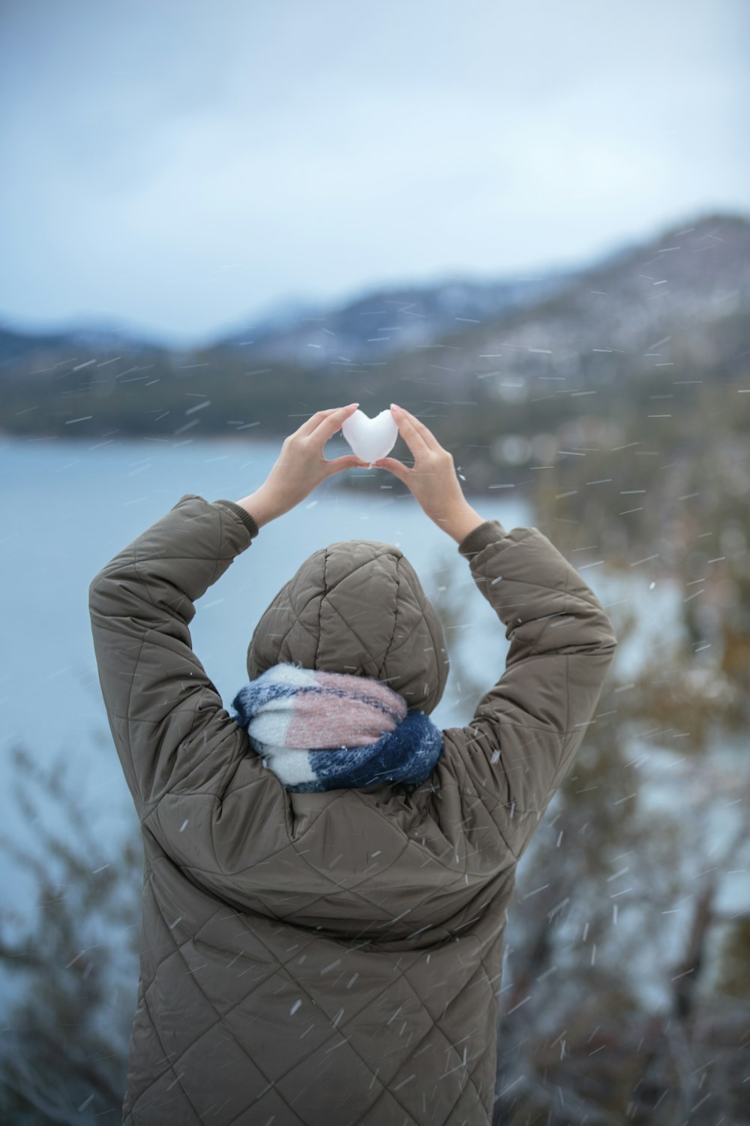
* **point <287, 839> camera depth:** 1.22 m
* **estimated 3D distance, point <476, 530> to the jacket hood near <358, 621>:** 0.28 m
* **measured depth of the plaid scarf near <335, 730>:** 1.25 m
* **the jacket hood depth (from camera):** 1.29 m
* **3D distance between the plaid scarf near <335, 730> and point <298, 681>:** 0.08 m
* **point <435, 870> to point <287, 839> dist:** 0.19 m
